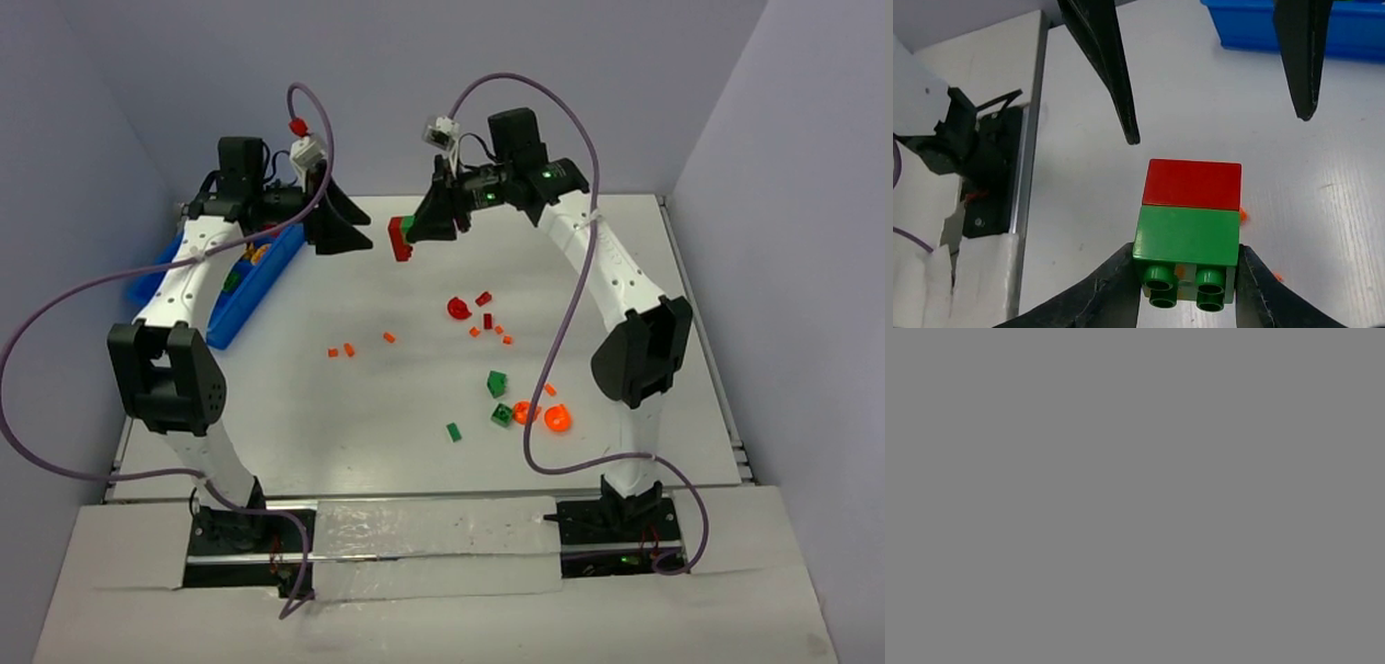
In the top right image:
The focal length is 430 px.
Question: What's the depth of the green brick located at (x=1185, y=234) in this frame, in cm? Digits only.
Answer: 13.0

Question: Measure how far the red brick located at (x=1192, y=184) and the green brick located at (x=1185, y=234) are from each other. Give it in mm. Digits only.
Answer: 18

